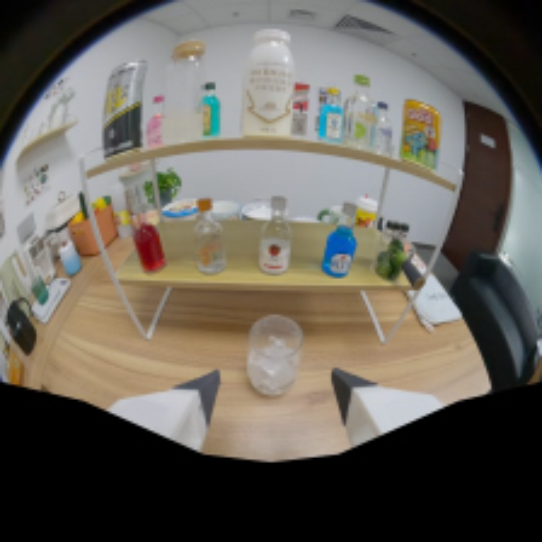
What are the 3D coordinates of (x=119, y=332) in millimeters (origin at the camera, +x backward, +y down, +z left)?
(-354, 130, 325)

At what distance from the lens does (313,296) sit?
478mm

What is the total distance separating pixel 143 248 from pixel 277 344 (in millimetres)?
227

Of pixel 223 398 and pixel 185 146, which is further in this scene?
pixel 223 398

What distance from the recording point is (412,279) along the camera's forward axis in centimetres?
22.0

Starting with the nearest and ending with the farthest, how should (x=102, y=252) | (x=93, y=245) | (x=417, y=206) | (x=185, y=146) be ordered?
(x=185, y=146) → (x=102, y=252) → (x=93, y=245) → (x=417, y=206)

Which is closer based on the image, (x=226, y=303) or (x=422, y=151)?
(x=422, y=151)

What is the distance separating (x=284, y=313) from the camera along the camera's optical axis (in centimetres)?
43.5

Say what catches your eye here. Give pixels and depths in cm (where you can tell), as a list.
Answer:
- clear red-labelled bottle (277, 238)
- two-tier shelf (267, 274): 27.9 cm
- amber bottle (209, 240): 24.2 cm
- blue bottle (342, 245): 25.1 cm
- clear glass (274, 354)
- wooden worktop (110, 352): 31.0 cm

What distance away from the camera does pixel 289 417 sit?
0.263 meters

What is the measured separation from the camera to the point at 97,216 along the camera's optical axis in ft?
1.723

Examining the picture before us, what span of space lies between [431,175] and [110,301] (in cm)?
67.3

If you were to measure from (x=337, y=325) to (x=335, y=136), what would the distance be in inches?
13.74

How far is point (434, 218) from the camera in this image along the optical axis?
2081 mm

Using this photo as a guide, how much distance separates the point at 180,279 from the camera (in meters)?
0.263

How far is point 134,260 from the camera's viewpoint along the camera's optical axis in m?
0.295

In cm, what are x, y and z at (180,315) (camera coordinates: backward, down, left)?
(-41.2, 9.2, 19.2)

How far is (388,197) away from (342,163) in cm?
67.0
